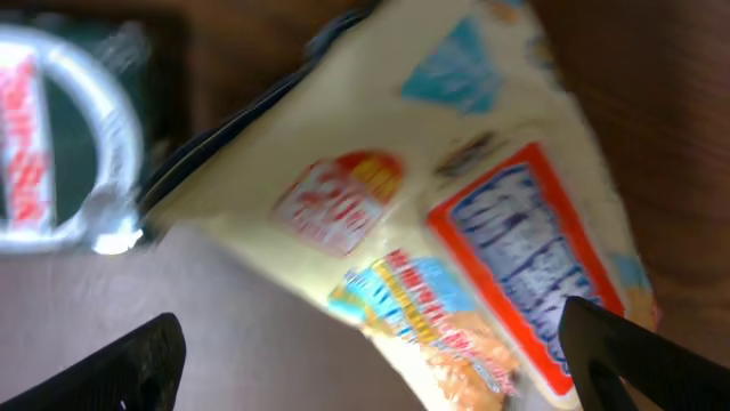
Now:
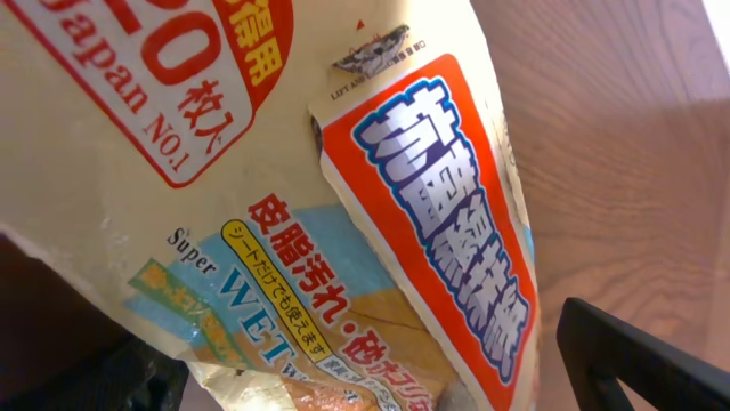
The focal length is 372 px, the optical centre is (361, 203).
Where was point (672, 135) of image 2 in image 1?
out of view
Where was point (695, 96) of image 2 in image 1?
out of view
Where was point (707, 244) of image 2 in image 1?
out of view
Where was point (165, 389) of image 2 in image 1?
on the gripper
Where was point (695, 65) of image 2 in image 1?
out of view
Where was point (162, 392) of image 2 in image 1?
on the gripper
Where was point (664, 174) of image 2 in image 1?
out of view
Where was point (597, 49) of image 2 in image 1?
out of view
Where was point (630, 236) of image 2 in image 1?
out of view
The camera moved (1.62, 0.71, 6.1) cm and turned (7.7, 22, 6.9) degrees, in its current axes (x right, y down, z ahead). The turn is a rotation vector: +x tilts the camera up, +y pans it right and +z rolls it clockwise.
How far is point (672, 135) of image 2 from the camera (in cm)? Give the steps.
Match in image 1: out of view, so can't triangulate
Depth by eye ≈ 37.1 cm
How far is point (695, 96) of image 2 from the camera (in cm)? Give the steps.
Match in image 1: out of view, so can't triangulate
Depth by eye ≈ 41.8 cm
